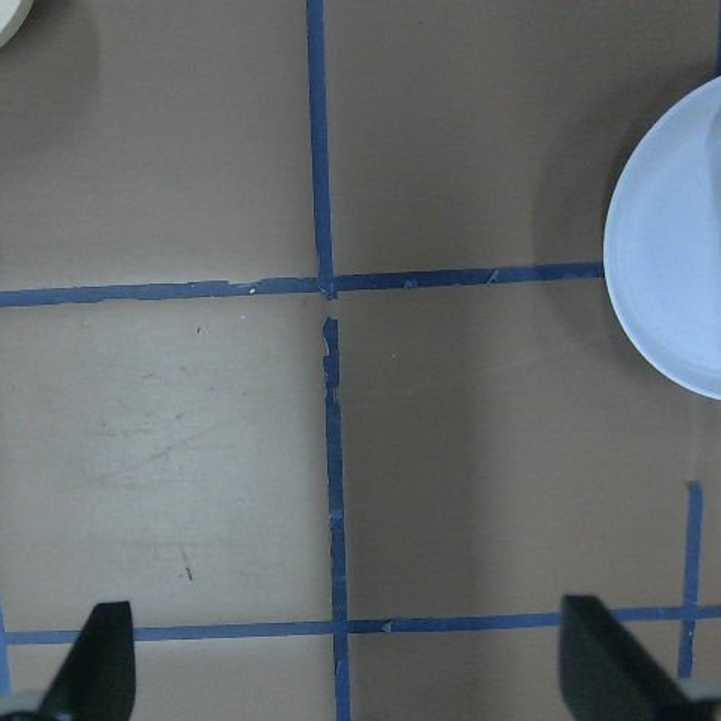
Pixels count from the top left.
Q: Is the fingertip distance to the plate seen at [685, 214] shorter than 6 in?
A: No
